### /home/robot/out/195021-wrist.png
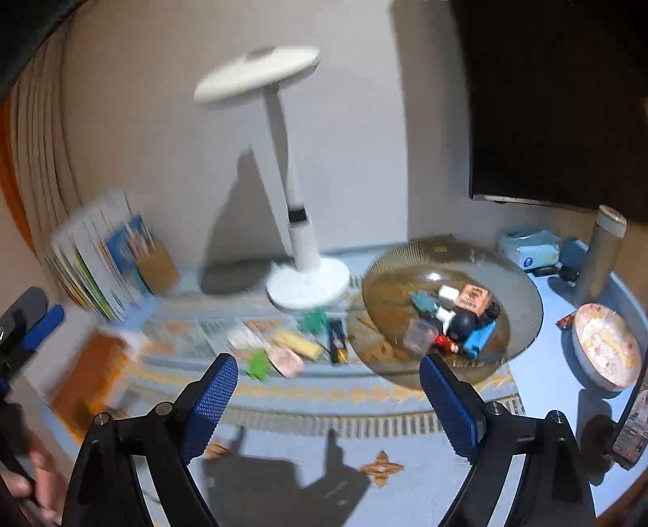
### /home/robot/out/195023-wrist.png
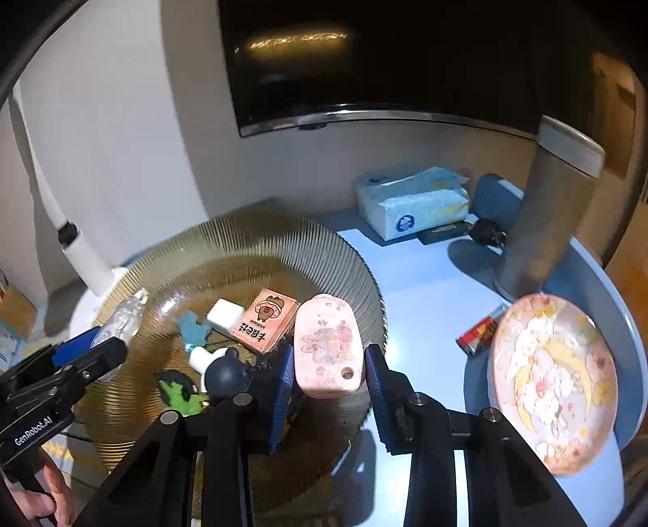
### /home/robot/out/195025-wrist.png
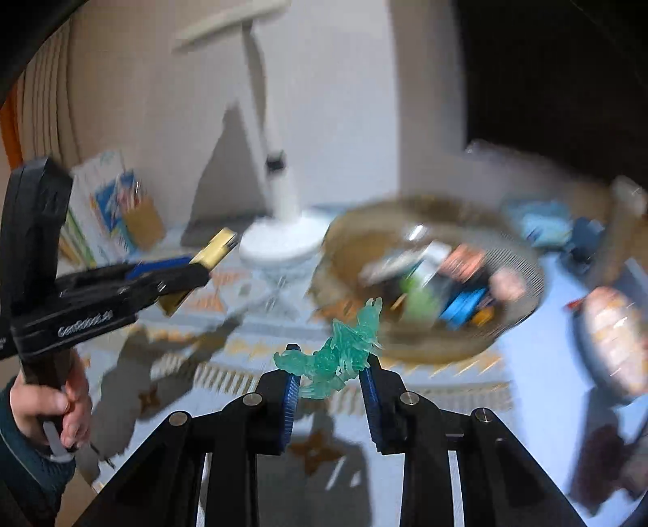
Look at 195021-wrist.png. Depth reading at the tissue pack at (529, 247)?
Somewhere near 38.4 cm.

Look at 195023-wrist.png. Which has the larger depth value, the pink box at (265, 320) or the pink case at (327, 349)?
The pink box is the more distant one.

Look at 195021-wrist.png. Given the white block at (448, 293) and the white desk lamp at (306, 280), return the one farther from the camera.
The white desk lamp is farther.

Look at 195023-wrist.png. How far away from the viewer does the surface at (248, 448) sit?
6.3 cm or so.

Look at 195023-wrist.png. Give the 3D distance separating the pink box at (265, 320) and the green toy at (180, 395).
My estimate is 9.8 cm.

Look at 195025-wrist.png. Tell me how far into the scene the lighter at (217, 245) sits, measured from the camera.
It's about 17.4 cm away.

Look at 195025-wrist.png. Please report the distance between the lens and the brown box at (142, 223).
It's 48.4 cm away.

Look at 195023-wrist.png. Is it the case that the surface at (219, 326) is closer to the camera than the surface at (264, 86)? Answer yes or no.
No.

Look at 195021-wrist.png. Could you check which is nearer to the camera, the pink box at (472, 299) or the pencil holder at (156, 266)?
Closer: the pink box

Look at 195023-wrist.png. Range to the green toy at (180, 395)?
Roughly 15.4 cm from the viewpoint.

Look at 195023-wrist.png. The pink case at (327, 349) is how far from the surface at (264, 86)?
19.9 cm

